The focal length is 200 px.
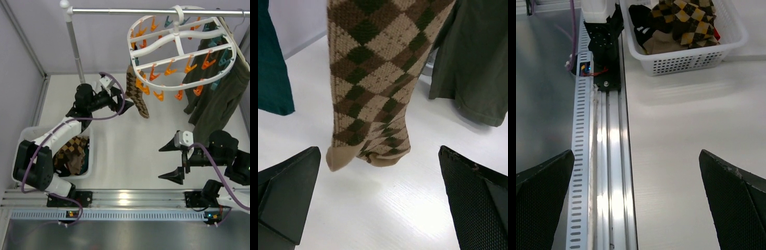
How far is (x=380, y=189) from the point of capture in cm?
36.8

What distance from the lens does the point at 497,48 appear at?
0.360m

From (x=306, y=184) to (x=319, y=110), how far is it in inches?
13.34

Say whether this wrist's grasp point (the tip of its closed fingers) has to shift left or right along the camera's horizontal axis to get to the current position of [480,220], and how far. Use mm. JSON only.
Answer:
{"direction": "right", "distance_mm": 47}

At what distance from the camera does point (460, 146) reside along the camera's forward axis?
0.452 metres

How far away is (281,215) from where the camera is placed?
0.302ft

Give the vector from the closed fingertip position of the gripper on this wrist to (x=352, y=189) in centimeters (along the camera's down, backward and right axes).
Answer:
(9.6, -21.0, -5.0)

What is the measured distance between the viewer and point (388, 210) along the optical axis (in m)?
0.350

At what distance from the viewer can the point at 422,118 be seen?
1.560 feet

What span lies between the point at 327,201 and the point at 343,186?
3.7 centimetres

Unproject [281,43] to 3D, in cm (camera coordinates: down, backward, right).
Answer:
(-20.7, -50.0, -25.7)

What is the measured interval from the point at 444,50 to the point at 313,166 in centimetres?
38.7

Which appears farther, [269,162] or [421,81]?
[421,81]

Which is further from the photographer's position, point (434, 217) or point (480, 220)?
point (434, 217)

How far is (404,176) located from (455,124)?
0.186m

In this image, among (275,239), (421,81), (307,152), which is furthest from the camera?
(421,81)

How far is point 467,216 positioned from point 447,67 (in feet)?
1.306

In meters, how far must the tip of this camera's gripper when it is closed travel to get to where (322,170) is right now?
0.253

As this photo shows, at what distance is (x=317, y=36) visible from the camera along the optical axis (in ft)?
1.908

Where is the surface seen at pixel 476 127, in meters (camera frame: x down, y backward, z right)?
(0.007, -0.489, 0.222)

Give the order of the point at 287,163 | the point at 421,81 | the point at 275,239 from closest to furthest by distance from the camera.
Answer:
the point at 275,239
the point at 287,163
the point at 421,81

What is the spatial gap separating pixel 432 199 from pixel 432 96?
24.5 cm

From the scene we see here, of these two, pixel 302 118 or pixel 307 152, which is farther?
pixel 302 118

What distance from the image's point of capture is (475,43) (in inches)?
15.99

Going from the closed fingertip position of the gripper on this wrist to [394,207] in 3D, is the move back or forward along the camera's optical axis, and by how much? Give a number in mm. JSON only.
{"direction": "forward", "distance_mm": 206}

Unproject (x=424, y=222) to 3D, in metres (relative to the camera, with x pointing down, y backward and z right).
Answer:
(0.167, -0.351, 0.071)

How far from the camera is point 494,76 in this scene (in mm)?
379
